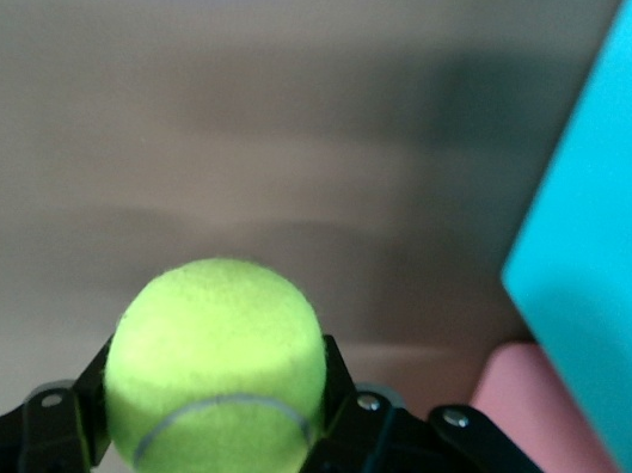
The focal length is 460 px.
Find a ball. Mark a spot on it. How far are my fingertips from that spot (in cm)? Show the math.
Where the fingertips would meet: at (225, 356), depth ≈ 16.4 cm
Ball: at (214, 368), depth ≈ 12.3 cm
Forward = object depth - fingertip depth = 12.3 - 16.4 = -4.1 cm
Right of the fingertips ≈ 0.0 cm
Down from the fingertips ≈ -1.2 cm
Straight-line distance = √(forward² + right² + down²) = √((-4.1)² + 0.0² + (-1.2)²) = 4.3 cm
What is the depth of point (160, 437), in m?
0.120
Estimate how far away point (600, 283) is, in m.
0.141
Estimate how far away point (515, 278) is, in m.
0.180
